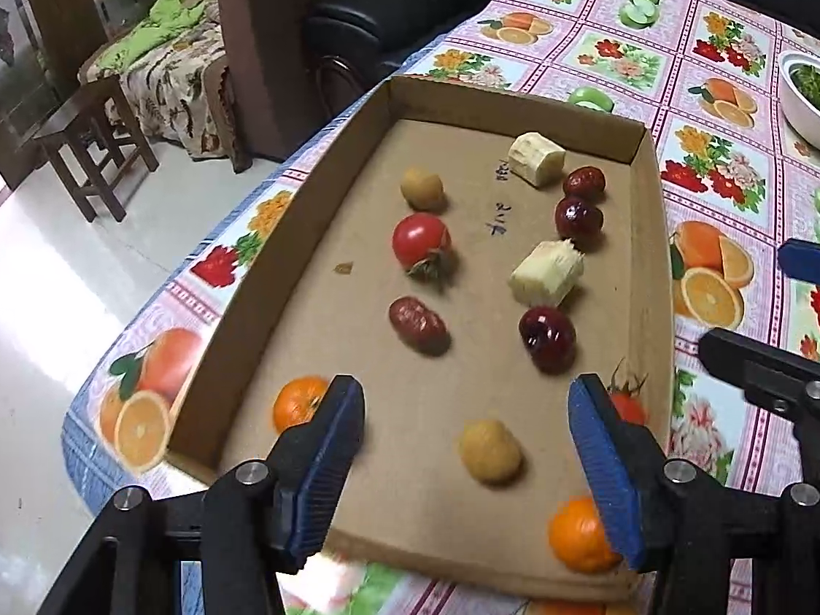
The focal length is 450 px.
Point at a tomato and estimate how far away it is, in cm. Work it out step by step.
Location: (420, 241)
Edge pixels: (412, 275), (428, 214)
Apparent size = √((428 - 412)² + (275 - 214)²) = 63 px
Actual size ≈ 3.4 cm
Depth = focal length · actual size / apparent size = 450 · 3.4 / 63 = 24.3 cm
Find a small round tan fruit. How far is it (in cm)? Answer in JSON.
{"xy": [489, 449], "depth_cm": 17.7}
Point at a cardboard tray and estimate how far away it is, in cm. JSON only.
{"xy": [412, 508], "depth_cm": 17.9}
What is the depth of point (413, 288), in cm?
25.0
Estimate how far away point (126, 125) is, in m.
1.36
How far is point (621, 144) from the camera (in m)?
0.32
